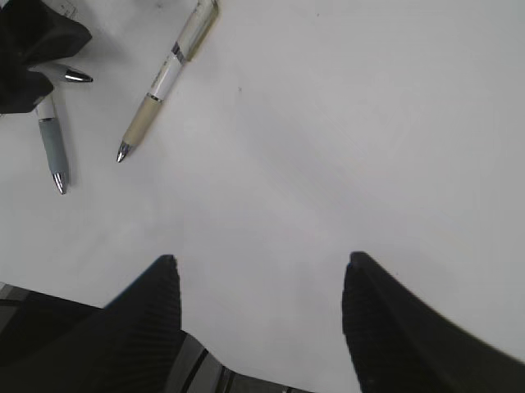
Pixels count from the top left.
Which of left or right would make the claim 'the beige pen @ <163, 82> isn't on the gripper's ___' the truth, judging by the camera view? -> Right
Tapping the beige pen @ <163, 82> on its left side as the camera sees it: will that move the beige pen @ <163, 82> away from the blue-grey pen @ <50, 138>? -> Yes
